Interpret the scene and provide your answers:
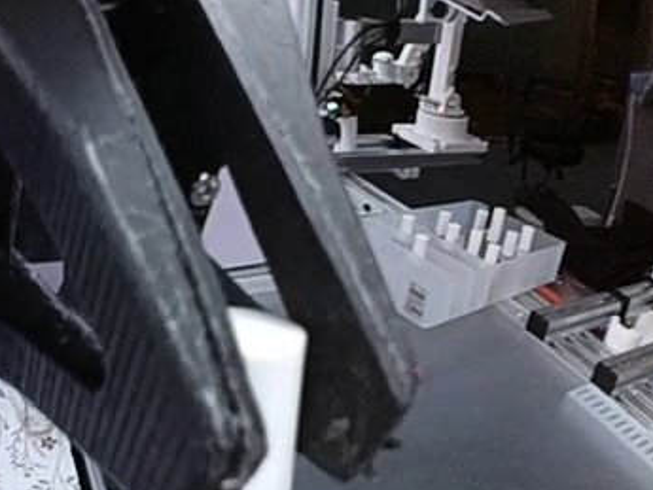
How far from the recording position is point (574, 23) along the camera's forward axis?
13.074ft

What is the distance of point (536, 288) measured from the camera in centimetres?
82.8

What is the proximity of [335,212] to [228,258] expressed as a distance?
2.315 ft

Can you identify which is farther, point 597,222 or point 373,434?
point 597,222

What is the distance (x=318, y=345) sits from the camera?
0.07 m

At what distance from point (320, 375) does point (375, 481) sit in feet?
1.49

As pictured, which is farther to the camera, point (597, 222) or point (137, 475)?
point (597, 222)

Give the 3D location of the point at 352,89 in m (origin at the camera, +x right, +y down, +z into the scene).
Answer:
(0.055, -0.294, 1.208)

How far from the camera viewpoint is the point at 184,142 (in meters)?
0.10

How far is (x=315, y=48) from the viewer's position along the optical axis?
67.5 cm

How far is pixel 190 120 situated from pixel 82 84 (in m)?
0.04

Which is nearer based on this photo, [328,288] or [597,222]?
[328,288]

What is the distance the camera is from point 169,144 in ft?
0.33

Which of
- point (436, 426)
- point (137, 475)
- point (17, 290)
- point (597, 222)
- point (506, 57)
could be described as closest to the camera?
point (137, 475)

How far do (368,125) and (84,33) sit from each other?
50.96 inches

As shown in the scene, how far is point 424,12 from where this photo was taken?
794 mm

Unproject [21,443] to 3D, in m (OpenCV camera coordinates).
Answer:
(-0.242, 0.161, 0.461)

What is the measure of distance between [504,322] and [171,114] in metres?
0.69

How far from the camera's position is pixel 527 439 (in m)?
0.55

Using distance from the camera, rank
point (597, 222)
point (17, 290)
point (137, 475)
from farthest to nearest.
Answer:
1. point (597, 222)
2. point (17, 290)
3. point (137, 475)

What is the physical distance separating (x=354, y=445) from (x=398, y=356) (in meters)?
0.01

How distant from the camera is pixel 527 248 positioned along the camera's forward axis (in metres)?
0.83

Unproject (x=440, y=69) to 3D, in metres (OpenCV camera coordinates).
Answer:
(0.236, -0.353, 1.268)
